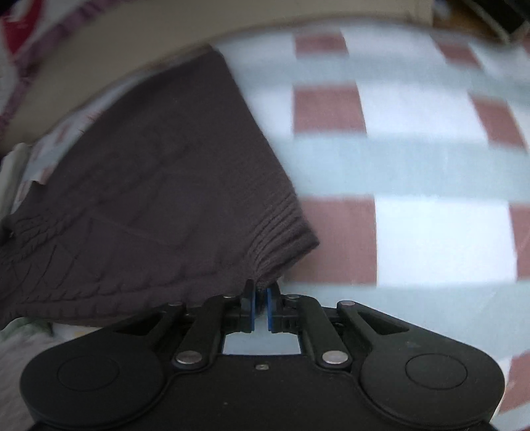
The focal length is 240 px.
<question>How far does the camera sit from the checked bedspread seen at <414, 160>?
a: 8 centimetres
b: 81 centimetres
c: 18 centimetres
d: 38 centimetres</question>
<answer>c</answer>
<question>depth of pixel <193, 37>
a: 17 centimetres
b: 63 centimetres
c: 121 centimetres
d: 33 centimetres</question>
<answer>d</answer>
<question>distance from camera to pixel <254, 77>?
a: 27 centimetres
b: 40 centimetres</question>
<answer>a</answer>
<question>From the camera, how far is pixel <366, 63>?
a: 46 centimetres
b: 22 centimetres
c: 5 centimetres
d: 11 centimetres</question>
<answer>b</answer>
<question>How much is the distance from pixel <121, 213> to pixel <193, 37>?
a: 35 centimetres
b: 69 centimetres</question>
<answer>a</answer>
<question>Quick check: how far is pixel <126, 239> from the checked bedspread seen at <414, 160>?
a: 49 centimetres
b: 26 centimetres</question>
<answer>b</answer>
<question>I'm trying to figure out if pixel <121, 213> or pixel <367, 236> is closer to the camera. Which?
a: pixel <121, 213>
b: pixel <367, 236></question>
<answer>b</answer>
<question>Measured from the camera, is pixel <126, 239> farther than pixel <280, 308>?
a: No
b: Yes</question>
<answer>b</answer>
